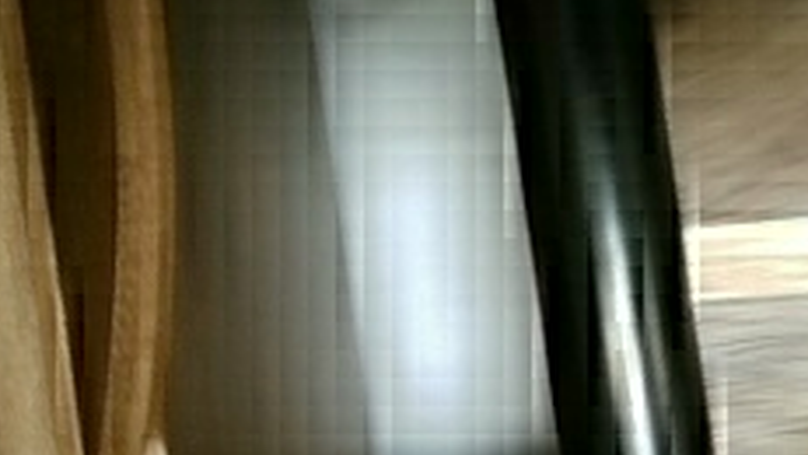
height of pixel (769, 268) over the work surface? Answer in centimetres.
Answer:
0.0 centimetres
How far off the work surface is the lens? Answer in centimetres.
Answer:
21.0 centimetres
